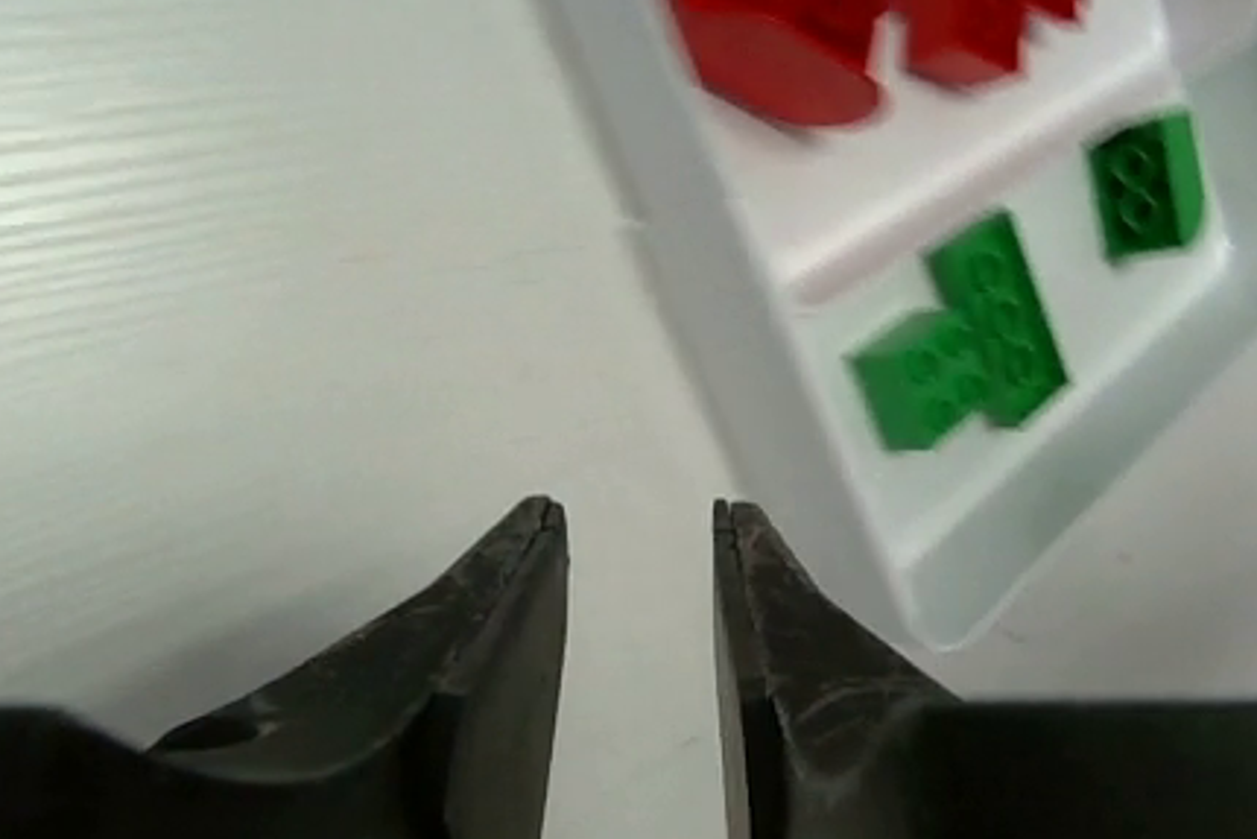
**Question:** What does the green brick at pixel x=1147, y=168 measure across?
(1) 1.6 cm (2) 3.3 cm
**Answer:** (2) 3.3 cm

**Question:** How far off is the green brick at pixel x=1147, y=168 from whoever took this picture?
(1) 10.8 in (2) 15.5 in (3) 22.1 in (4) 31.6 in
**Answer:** (2) 15.5 in

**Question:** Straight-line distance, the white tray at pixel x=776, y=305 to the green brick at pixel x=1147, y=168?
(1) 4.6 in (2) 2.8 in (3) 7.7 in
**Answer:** (3) 7.7 in

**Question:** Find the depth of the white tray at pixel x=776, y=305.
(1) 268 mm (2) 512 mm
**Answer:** (1) 268 mm

